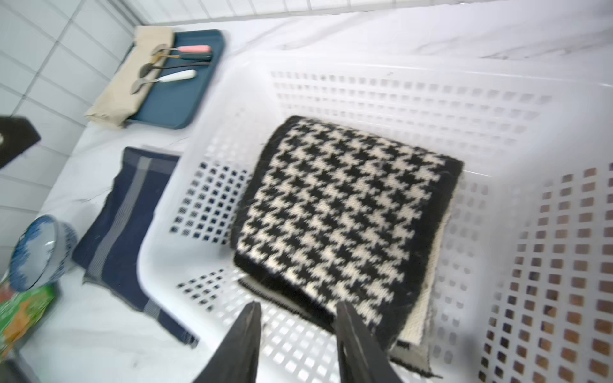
Question: What distance separates the scarf at (337,212) from the camera? (in millimetres)
Answer: 215

Question: how far left-right is the scarf at (337,212) relative to the hand
(in millimetres) Use signs: + is left.
Answer: -36

